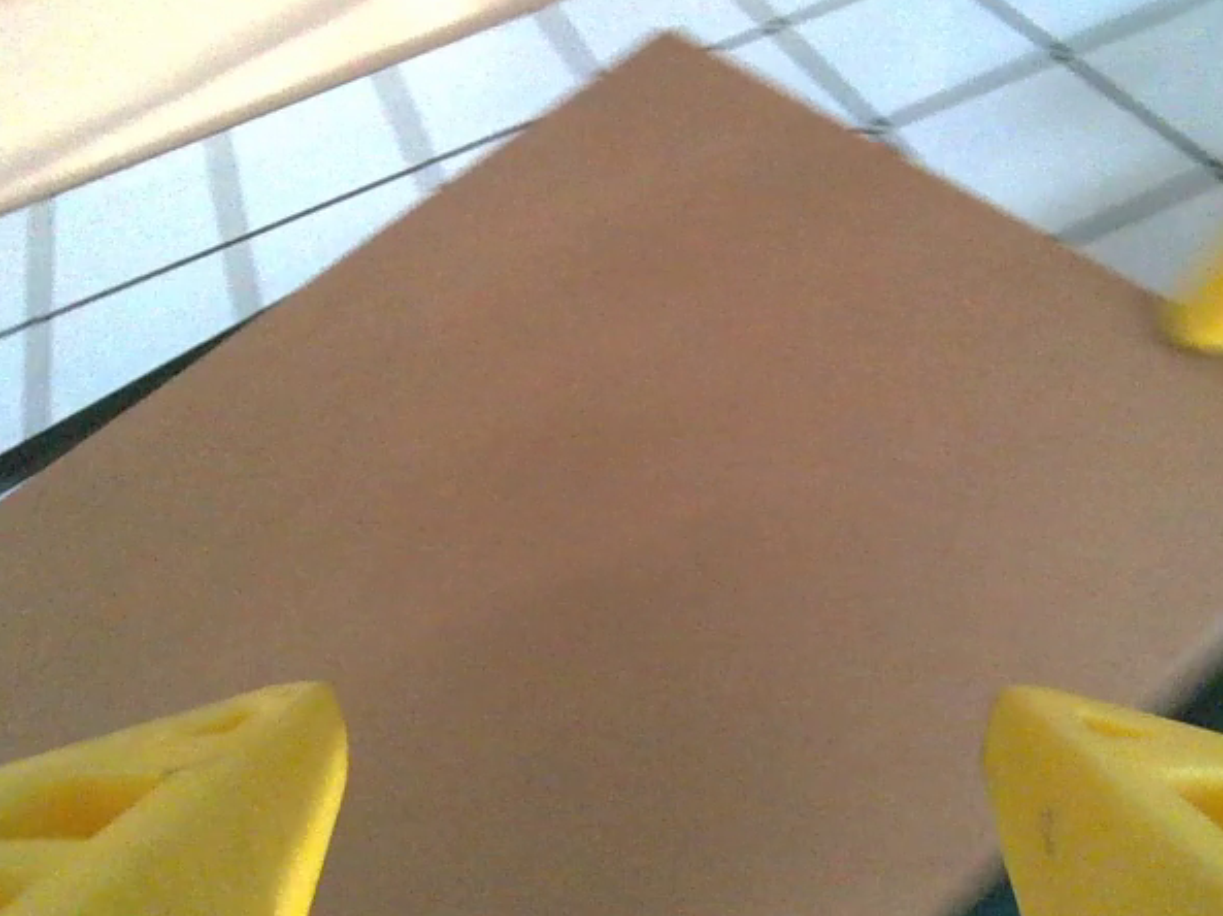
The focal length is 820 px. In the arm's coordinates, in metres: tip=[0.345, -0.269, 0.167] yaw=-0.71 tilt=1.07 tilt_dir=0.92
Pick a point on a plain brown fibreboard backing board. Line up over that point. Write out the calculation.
Plain brown fibreboard backing board: at (720, 700)
Where the gripper would land: (713, 860)
Gap right in the picture ≈ 0.004 m
Gap up in the picture ≈ 0.037 m
Picture right, in the arm's axes = (cos(yaw), sin(yaw)) = (cos(-0.71), sin(-0.71)) = (0.758, -0.652)
Picture up, in the arm's axes = (-sin(yaw), cos(yaw)) = (0.652, 0.758)
Move = gap right × picture right + gap up × picture up = 0.004 × (0.758, -0.652) + 0.037 × (0.652, 0.758) = (0.027, 0.025) m
Goal = tip + move = (0.345, -0.269) + (0.027, 0.025) = (0.372, -0.244) m
Distance to move = √(0.027² + 0.025²) = 0.037 m
Lined up to begin with (within 0.02 m)? 0.037 ≥ 0.02, so no
